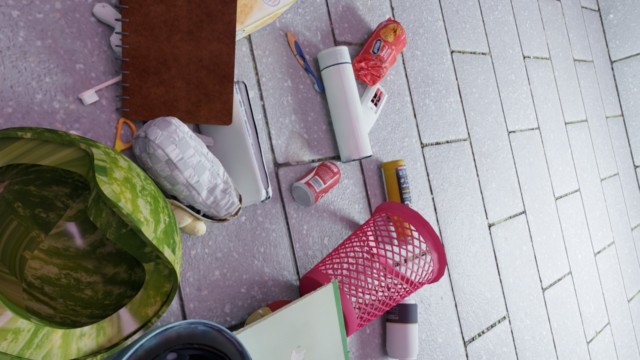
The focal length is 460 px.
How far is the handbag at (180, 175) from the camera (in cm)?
65.6
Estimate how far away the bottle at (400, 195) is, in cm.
100.4
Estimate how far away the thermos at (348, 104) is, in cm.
93.3
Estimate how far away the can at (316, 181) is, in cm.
86.4
